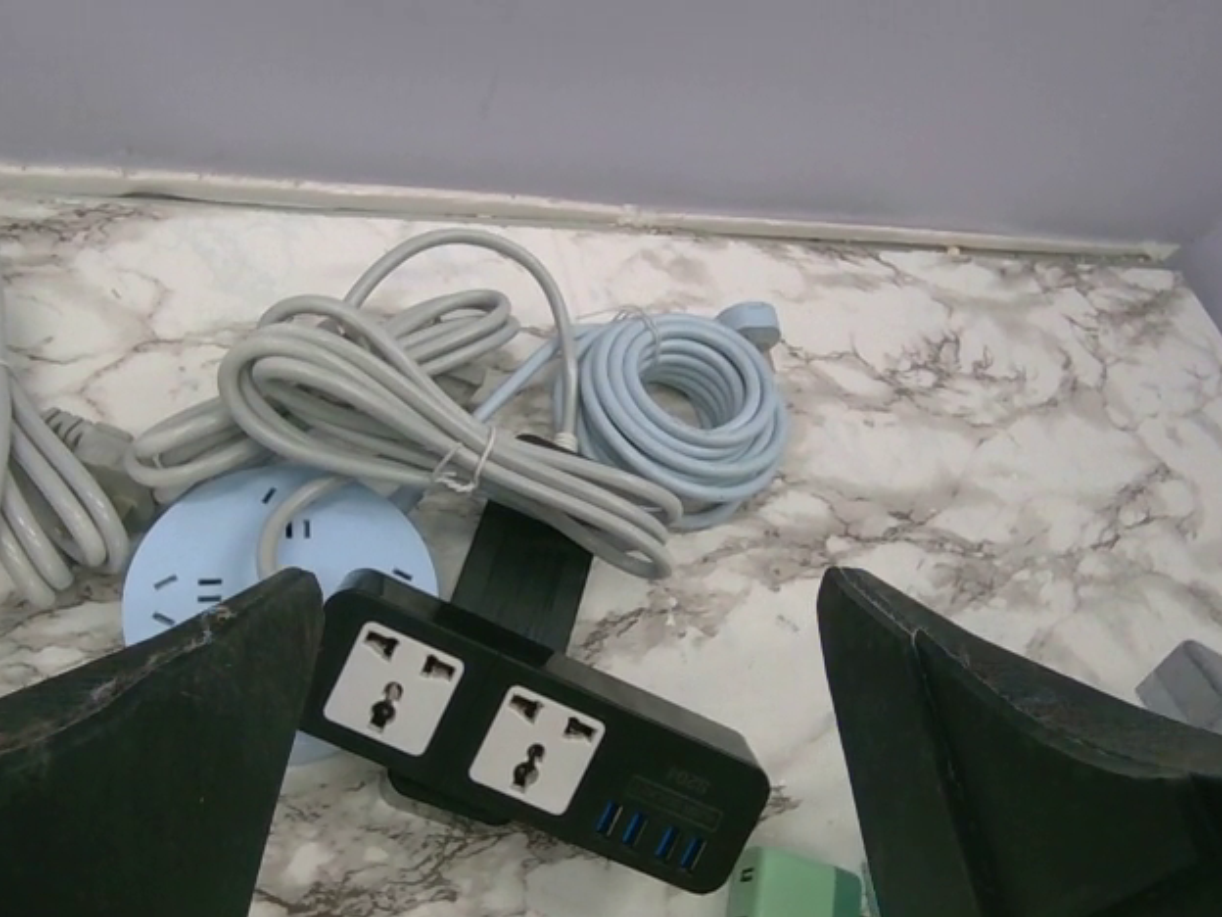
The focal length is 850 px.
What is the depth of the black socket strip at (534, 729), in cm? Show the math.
Physical span ≈ 5.7 cm
Endpoints: (493, 819), (567, 657)
Apparent span = sqrt((567 - 493)^2 + (819 - 657)^2) = 178 px
Depth = focal length * physical span / apparent span = 850 * 5.7 / 178 = 27.2 cm
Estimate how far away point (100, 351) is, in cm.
35.6
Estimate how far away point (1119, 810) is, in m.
0.065
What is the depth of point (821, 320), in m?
0.533
